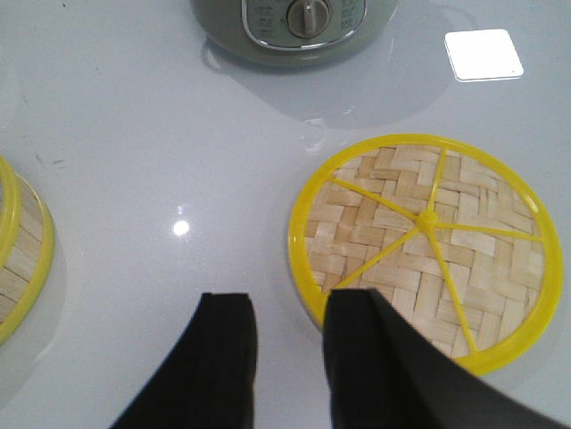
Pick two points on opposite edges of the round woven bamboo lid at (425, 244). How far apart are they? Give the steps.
Real size ≈ 21.8 cm
Opposite edges: (295, 204), (560, 286)
Size in the image = √((560 - 295)² + (286 - 204)²) = 277 px
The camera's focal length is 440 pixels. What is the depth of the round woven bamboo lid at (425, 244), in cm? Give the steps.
Depth = focal length × real size / size in the image = 440 × 21.8 / 277 = 34.6 cm
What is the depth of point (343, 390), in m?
0.081
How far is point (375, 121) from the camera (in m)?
0.464
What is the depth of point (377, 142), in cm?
42.3
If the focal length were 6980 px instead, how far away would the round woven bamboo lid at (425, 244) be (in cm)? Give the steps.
Depth = focal length × real size / size in the image = 6980 × 21.8 / 277 = 549.3 cm
